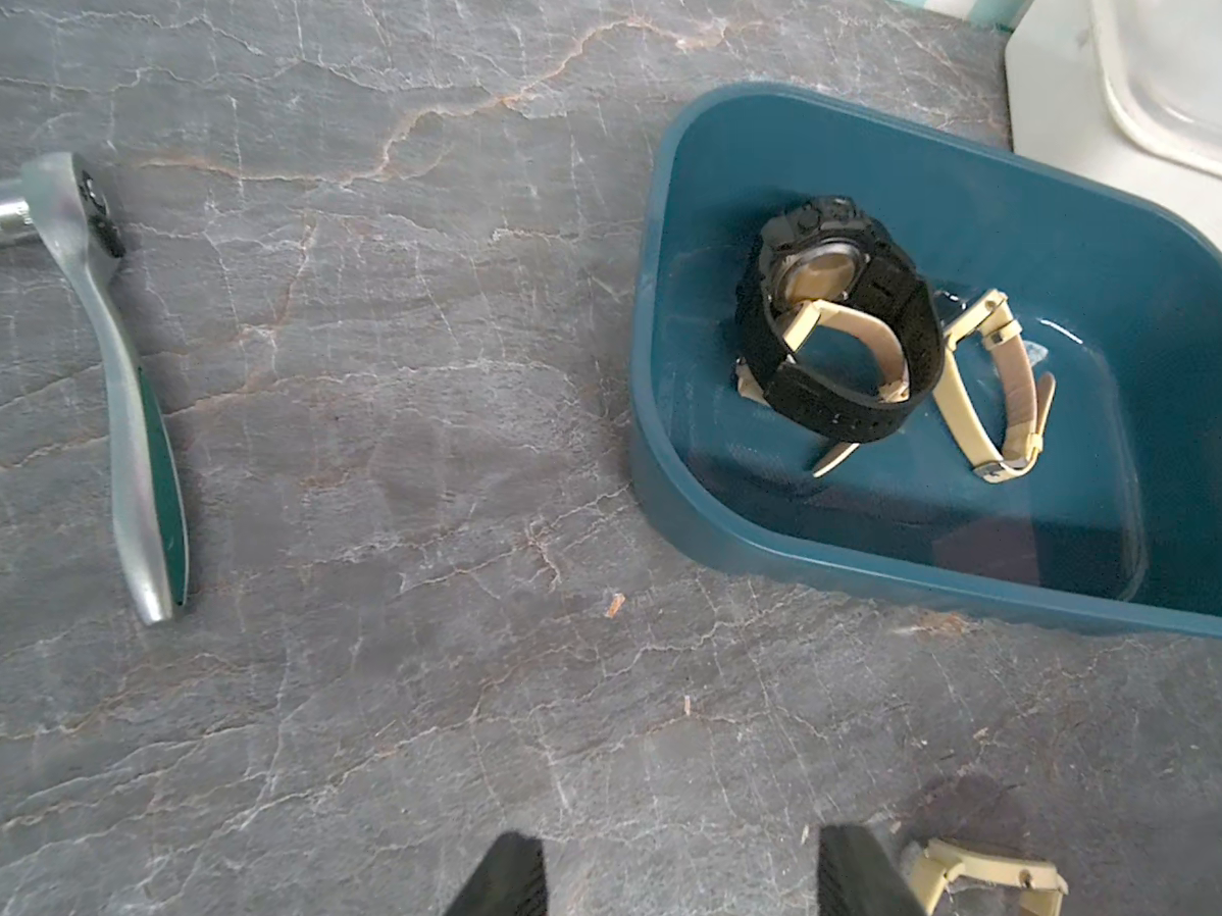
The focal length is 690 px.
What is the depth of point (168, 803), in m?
0.186
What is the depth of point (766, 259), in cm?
24.5
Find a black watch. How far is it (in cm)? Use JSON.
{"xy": [829, 255], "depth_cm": 25.6}
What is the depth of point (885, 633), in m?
0.257
